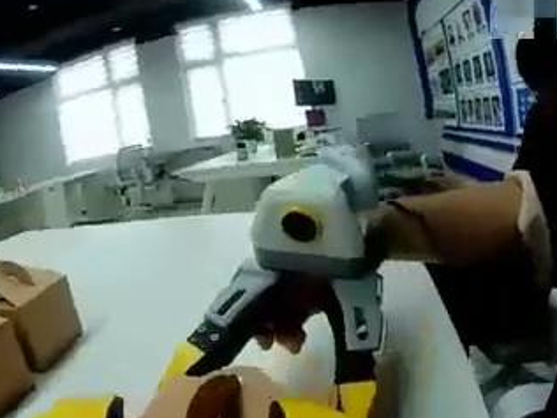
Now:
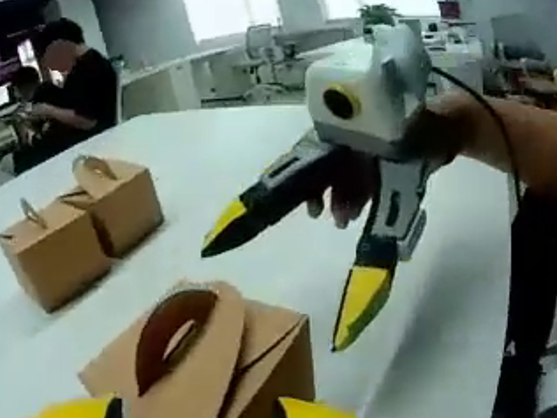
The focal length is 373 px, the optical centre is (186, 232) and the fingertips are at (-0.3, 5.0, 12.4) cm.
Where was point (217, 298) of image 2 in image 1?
[240, 385]
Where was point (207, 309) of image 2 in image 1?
[234, 401]
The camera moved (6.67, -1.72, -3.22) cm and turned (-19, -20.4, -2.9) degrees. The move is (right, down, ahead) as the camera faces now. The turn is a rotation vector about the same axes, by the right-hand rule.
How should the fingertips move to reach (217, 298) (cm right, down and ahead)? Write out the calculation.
In image 1: (240, 385)
Lens distortion: small
Corrected for the turn = (240, 385) rotated by (19, 20.4, 2.9) degrees = (374, 268)
Parallax in x = 374 - 217 = 157 px
Pixels from centre = 374 - 186 = 188 px
Depth = (focal length * move right - pixels from centre * move ahead) / parallax = (373 * 6.67 - 188 * (-3.22)) / 157 = (2487.91 - (-605.36)) / 157 = 3093.27 / 157 = 19.7 cm
Right of the camera = (x - centre x) * depth / focal length = (217 - 186) * 19.7 / 373 = 1.6 cm
Down from the camera = (y - centre y) * depth / focal length = (298 - 232) * 19.7 / 373 = 3.5 cm
From the fingertips = (right, down, depth) - fingertips = (1.6, 3.5, 19.7) - (-0.3, 5.0, 12.4) = (1.9, -1.5, 7.3) cm
Would closing now pinch that exact spot? no
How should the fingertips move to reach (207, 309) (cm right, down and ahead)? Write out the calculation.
In image 1: (234, 401)
Lens distortion: large, but it has little effect on this depth
Corrected for the turn = (234, 401) rotated by (19, 20.4, 2.9) degrees = (365, 282)
Parallax in x = 365 - 207 = 158 px
Pixels from centre = 365 - 186 = 179 px
Depth = (focal length * move right - pixels from centre * move ahead) / parallax = (373 * 6.67 - 179 * (-3.22)) / 158 = (2487.91 - (-576.38)) / 158 = 3064.29 / 158 = 19.4 cm
Right of the camera = (x - centre x) * depth / focal length = (207 - 186) * 19.4 / 373 = 1.1 cm
Down from the camera = (y - centre y) * depth / focal length = (309 - 232) * 19.4 / 373 = 4.0 cm
From the fingertips = (right, down, depth) - fingertips = (1.1, 4.0, 19.4) - (-0.3, 5.0, 12.4) = (1.4, -1.0, 7.0) cm
Would closing now pinch that exact spot? no
